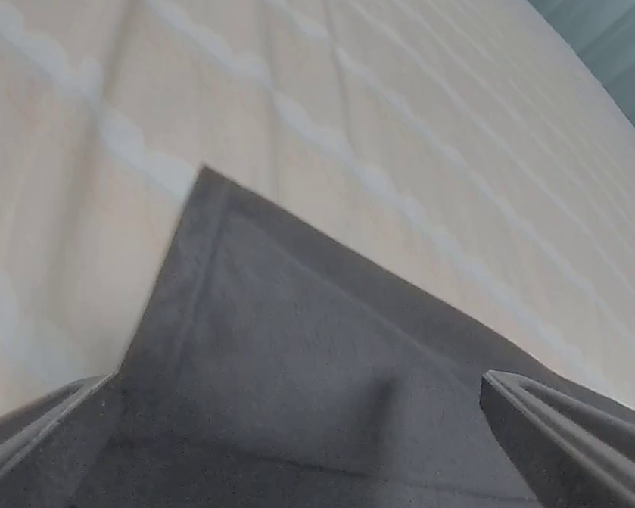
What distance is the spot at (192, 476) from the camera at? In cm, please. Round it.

10 centimetres.

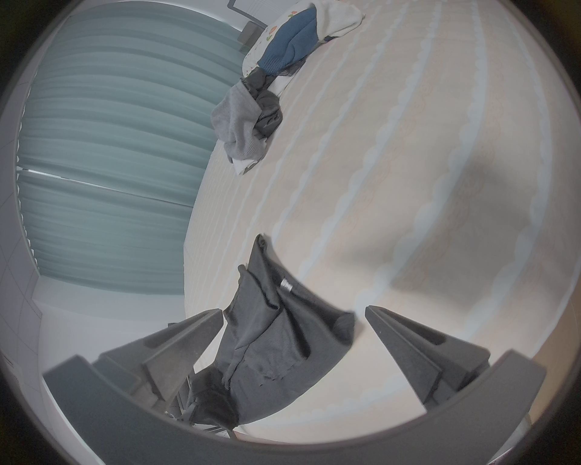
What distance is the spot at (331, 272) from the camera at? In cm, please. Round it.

16 centimetres.

